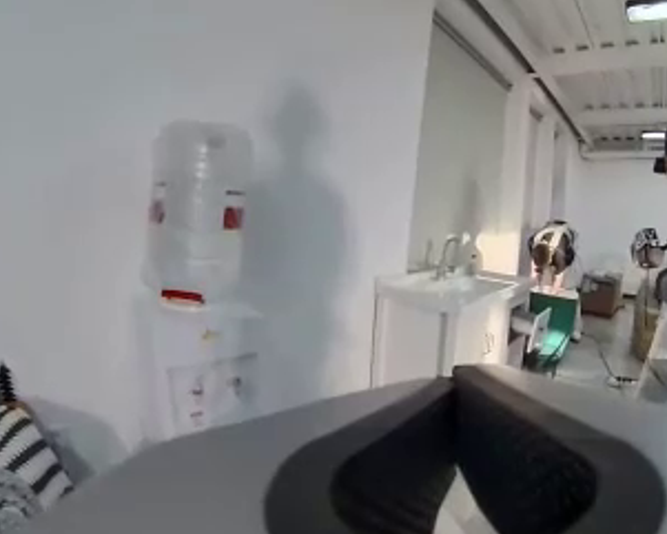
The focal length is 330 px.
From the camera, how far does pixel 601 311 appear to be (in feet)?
10.69

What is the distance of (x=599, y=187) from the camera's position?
3.34m

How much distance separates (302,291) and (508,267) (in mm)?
2229

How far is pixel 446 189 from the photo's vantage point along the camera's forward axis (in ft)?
6.93

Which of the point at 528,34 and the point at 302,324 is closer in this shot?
the point at 302,324

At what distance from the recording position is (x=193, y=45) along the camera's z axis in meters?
0.93

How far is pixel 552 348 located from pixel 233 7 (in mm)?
2635

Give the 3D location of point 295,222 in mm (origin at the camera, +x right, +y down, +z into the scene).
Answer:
(-146, -166, 1295)

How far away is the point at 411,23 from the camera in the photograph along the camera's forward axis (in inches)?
57.95

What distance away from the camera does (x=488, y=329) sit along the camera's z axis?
1508 millimetres

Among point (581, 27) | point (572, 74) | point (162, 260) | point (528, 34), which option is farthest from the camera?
point (572, 74)

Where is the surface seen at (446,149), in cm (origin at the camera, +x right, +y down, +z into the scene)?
(74.1, -79.0, 205.3)

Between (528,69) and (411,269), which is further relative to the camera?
(528,69)

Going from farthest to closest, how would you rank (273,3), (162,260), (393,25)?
(393,25) > (273,3) > (162,260)

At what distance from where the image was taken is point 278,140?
3.888ft

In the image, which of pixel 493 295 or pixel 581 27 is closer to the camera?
pixel 493 295

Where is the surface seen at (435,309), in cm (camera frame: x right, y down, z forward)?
(41.7, 18.6, 136.4)

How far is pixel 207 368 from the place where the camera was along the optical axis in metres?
0.86

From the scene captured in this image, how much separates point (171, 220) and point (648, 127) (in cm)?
479.5

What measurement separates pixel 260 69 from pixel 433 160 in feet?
4.20

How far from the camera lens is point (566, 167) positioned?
335.5 centimetres

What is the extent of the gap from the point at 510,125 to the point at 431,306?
2.39m

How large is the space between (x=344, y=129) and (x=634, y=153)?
161.96 inches
